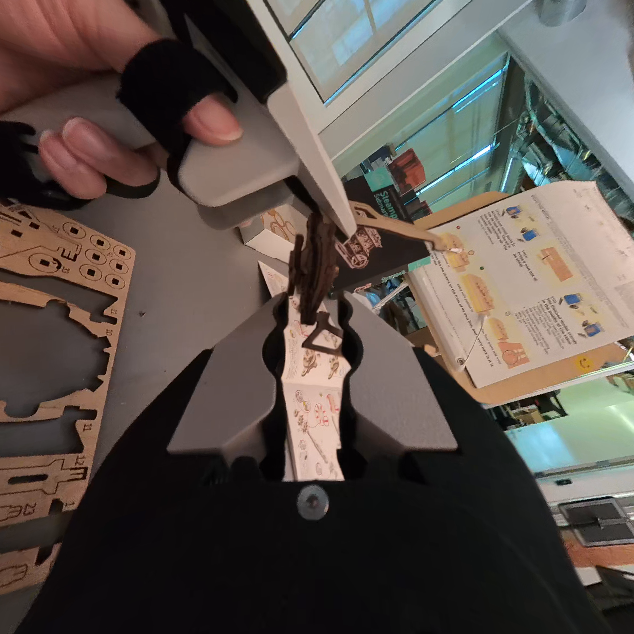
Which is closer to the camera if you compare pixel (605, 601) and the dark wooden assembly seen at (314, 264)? dark wooden assembly seen at (314, 264)
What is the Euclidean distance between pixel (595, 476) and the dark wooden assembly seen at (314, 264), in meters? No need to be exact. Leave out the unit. 4.6
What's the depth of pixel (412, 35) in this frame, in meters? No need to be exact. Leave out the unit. 2.6
